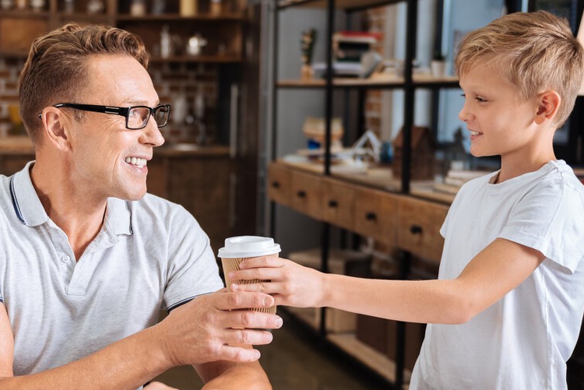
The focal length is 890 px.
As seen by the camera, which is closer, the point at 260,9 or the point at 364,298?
the point at 364,298

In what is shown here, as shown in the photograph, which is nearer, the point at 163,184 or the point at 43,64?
the point at 43,64

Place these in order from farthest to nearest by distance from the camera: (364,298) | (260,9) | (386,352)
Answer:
(260,9)
(386,352)
(364,298)

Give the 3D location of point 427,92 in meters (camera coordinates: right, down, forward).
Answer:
(0.72, -0.54, 4.74)

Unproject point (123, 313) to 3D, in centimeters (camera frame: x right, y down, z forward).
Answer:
(-32, 23, 167)

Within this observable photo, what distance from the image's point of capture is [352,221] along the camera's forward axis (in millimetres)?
4018

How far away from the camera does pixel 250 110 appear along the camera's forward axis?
18.9ft

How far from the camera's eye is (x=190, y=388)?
3.90m

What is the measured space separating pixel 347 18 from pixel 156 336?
4285mm

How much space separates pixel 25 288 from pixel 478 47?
3.19 feet

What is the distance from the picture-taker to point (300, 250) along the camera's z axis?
18.3ft

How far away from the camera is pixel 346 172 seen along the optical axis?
4.31 meters

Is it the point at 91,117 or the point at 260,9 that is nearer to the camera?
the point at 91,117

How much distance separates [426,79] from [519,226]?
1.91 metres

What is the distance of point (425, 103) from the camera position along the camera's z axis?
188 inches

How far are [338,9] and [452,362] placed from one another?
386cm

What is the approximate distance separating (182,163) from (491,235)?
4.33 meters

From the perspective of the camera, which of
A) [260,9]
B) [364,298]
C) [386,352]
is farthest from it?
[260,9]

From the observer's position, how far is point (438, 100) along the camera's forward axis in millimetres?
4703

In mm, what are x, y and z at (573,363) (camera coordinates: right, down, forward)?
(1039, 622, 3302)

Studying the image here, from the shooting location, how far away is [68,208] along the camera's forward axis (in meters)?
1.70

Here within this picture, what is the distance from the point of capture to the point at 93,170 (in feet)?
5.48

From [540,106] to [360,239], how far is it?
360 centimetres
